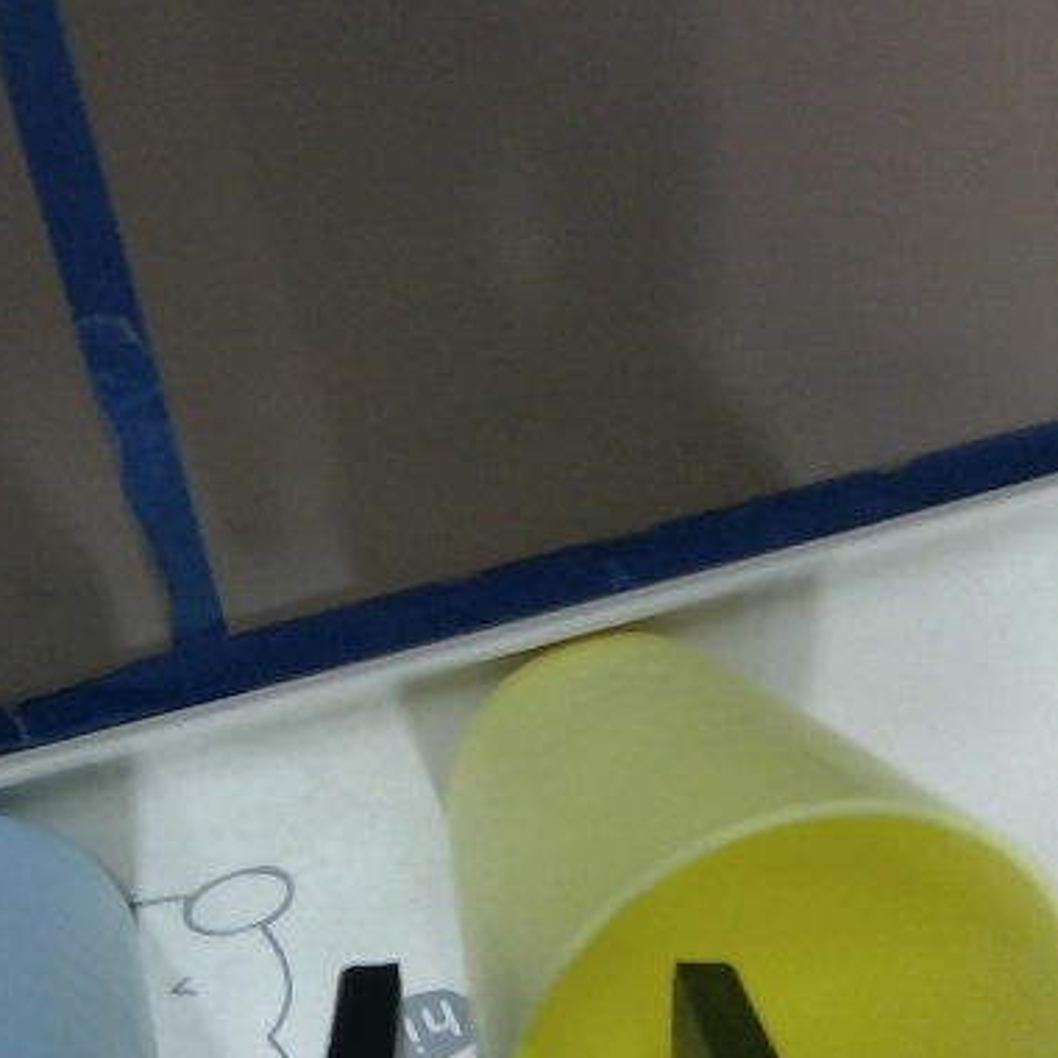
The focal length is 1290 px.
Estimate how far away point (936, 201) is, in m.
0.214
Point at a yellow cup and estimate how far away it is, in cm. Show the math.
Location: (650, 817)
Opposite edges: (472, 962), (1045, 881)
Apparent span = sqrt((1045 - 472)**2 + (962 - 881)**2) = 579 px
Real span ~ 7.6 cm
Depth = focal length * real span / apparent span = 1290 * 7.6 / 579 = 16.9 cm
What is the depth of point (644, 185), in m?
0.204
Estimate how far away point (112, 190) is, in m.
0.189
